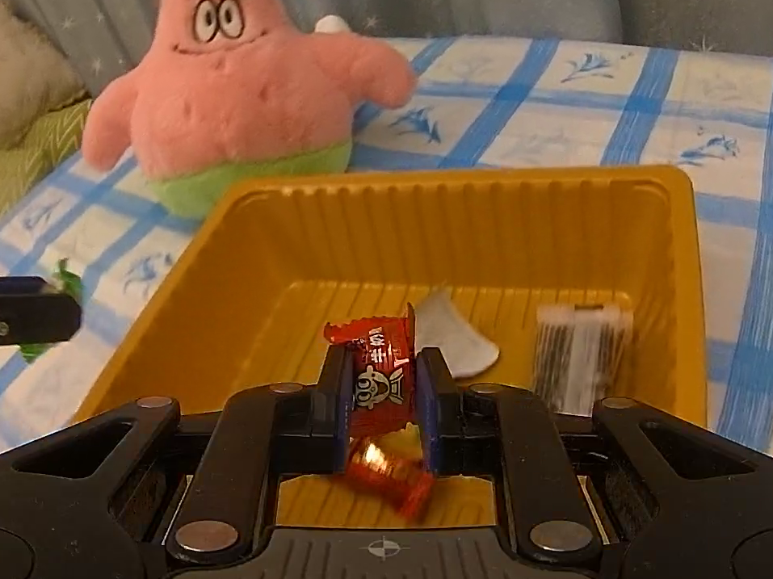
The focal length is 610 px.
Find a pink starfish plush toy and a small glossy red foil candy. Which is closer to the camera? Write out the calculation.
Pink starfish plush toy: pixel (233, 94), depth ≈ 37.5 cm
Small glossy red foil candy: pixel (382, 345), depth ≈ 14.1 cm
Comparison: 14.1 < 37.5
Closer: small glossy red foil candy
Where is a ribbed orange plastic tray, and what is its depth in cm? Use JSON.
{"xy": [287, 258], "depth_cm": 38.5}
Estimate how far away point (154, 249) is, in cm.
47.0
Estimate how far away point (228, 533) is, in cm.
5.7
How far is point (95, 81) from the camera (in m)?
1.204
